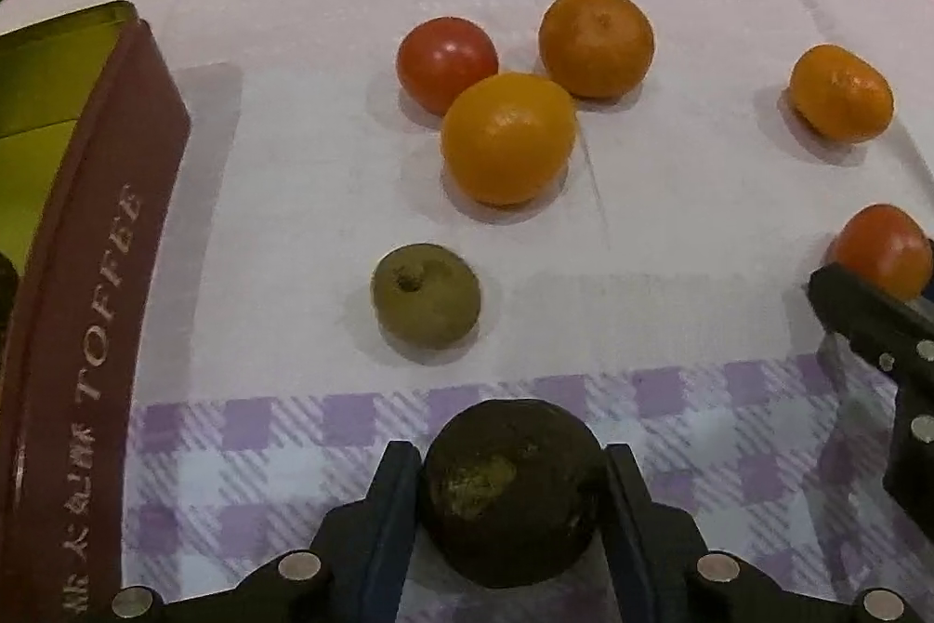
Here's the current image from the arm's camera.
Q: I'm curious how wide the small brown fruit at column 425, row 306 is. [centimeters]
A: 2.5
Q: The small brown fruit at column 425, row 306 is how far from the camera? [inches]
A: 4.8
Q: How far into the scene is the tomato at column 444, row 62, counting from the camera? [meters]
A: 0.152
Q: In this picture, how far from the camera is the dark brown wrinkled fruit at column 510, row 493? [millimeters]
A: 104
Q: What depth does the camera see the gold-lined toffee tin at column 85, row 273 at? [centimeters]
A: 10.7
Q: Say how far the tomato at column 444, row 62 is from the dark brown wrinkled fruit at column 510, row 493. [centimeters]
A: 11.7
